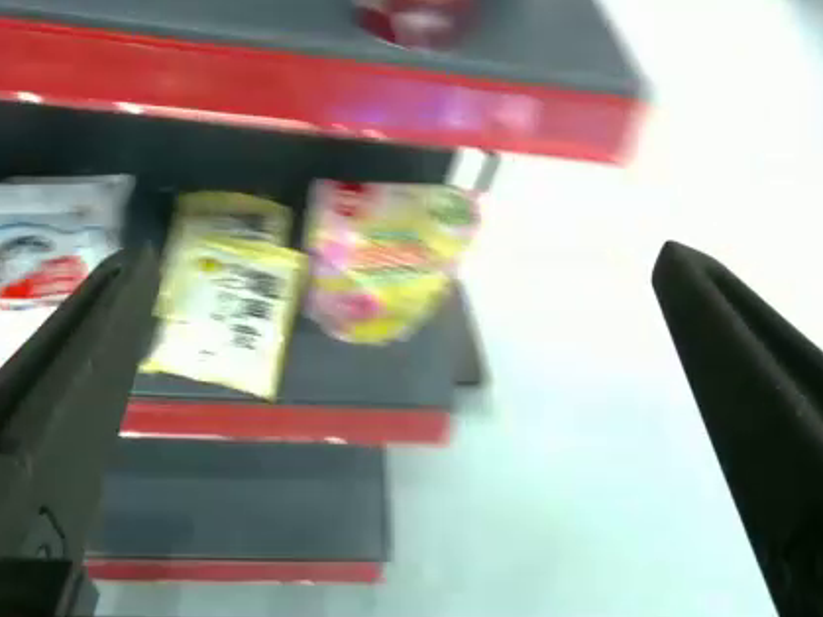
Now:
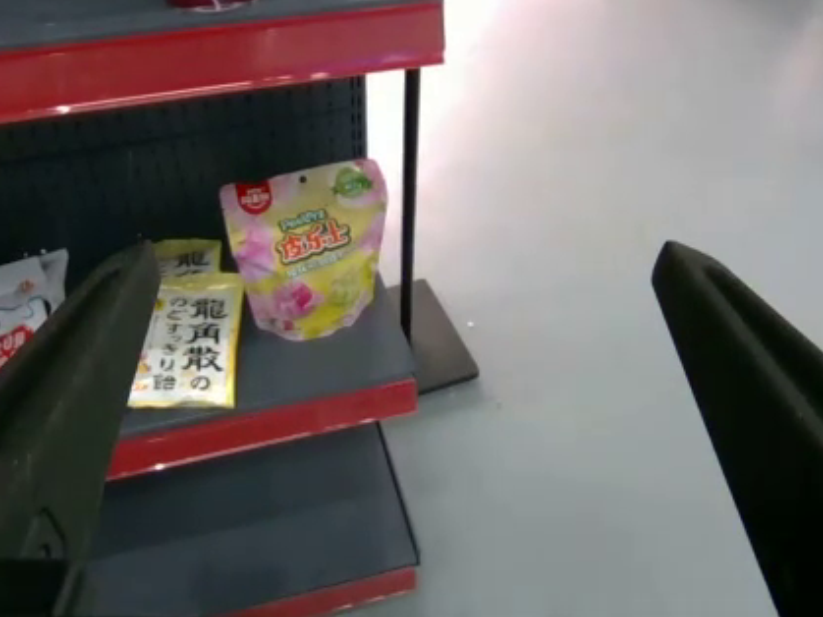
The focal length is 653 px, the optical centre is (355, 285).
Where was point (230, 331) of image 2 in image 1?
[282, 316]
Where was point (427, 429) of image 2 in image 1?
hidden
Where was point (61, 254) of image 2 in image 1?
[127, 178]
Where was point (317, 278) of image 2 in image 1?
[386, 290]
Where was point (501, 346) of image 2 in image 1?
[517, 361]
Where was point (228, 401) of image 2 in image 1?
[267, 392]
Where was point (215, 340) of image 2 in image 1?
[262, 321]
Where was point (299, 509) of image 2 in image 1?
[286, 477]
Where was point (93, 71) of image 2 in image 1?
[262, 88]
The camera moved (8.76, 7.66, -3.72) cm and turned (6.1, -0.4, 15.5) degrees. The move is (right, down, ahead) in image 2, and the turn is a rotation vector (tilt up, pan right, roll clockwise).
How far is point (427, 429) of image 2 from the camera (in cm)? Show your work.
In image 1: hidden, so can't triangulate
Depth by eye ≈ 124.6 cm
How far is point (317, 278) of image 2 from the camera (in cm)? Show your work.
In image 1: (386, 290)
Lens distortion: small
Corrected for the turn = (386, 290) rotated by (-6.1, 0.4, -15.5) degrees = (400, 350)
Disparity in x = 400 − 317 = 83 px
Pixels from centre = 400 − 355 = 45 px
Depth = (focal length × move right − pixels from centre × move ahead) ÷ disparity = (653 × 8.76 − 45 × (-3.72)) ÷ 83 = (5720.28 − (-167.4)) ÷ 83 = 5887.68 ÷ 83 = 70.9 cm
